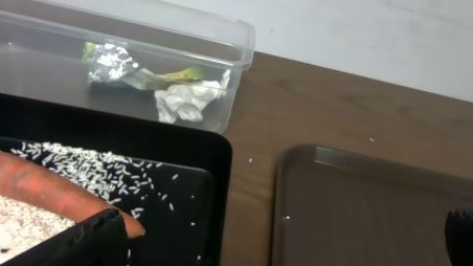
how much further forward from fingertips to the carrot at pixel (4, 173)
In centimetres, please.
12.7
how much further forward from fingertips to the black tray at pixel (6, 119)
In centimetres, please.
19.1
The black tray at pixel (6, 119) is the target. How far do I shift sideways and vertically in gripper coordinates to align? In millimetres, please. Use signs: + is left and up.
(246, -70)
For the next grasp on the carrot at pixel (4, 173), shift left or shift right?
left
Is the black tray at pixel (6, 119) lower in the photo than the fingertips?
no
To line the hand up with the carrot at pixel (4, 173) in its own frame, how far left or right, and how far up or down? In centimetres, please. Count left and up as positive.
(20.4, -8.0)
